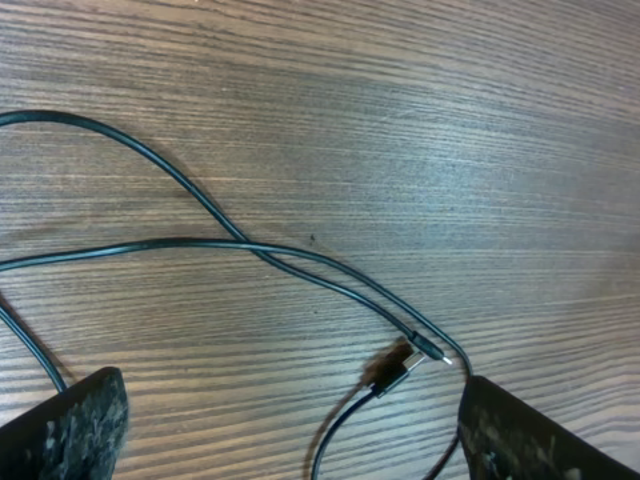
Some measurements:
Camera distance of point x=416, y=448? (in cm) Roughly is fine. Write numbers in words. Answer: twenty-seven centimetres
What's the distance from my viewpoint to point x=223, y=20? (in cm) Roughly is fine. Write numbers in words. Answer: sixteen centimetres
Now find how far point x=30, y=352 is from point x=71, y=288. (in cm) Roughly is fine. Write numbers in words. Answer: three centimetres
